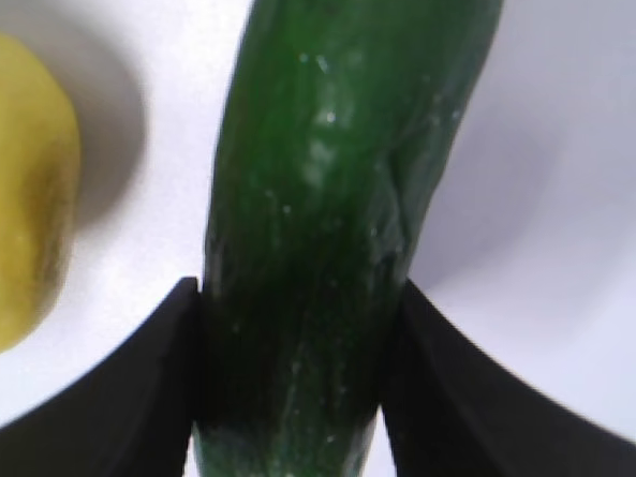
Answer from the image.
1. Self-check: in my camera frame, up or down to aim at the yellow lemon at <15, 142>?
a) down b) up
b
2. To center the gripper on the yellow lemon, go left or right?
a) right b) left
b
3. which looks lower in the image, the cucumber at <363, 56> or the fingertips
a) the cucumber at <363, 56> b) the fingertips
b
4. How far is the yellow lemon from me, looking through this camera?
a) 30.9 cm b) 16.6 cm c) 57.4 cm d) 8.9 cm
d
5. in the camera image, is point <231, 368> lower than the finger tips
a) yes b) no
a
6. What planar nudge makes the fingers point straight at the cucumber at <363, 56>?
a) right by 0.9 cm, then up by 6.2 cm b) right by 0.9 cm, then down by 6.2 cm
a
